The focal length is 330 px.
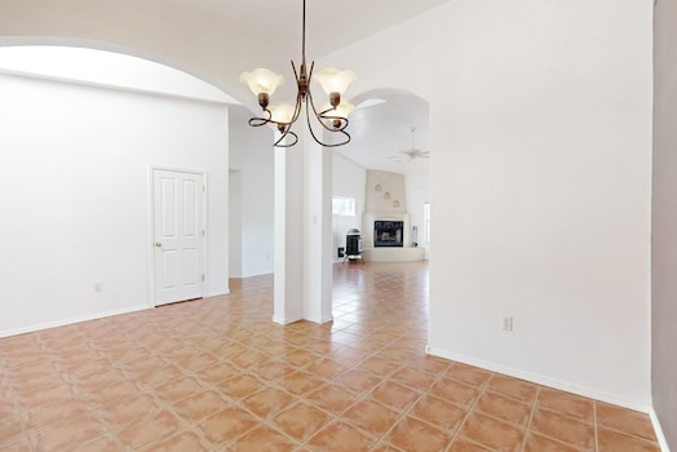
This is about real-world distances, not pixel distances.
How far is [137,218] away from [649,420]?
530 cm

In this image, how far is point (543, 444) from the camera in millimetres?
1937

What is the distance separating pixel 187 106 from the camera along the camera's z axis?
15.7 ft

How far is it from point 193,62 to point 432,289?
3057mm

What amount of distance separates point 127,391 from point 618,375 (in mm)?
3382

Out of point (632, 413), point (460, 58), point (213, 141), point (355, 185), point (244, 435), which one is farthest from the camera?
point (355, 185)

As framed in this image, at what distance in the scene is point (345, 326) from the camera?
153 inches

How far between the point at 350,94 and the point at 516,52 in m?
1.55

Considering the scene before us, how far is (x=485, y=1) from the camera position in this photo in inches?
108

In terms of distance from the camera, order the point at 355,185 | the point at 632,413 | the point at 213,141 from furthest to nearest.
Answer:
the point at 355,185
the point at 213,141
the point at 632,413

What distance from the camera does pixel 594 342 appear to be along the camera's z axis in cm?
243

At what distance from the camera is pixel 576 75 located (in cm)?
243

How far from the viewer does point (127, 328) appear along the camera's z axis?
3623 mm

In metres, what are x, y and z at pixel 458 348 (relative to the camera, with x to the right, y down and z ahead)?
(1.02, 1.06, 2.99)

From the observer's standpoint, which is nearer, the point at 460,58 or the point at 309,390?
the point at 309,390

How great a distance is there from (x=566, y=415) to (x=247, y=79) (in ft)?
9.57

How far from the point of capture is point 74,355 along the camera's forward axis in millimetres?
2883

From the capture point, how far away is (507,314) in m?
2.75

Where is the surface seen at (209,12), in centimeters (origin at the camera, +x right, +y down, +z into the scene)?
(-115, -190, 284)

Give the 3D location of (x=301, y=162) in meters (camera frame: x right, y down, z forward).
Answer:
(-0.47, -0.78, 4.01)

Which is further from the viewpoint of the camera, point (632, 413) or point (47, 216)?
point (47, 216)

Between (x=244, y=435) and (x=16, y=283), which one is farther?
(x=16, y=283)

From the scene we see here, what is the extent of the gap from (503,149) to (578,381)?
176 cm
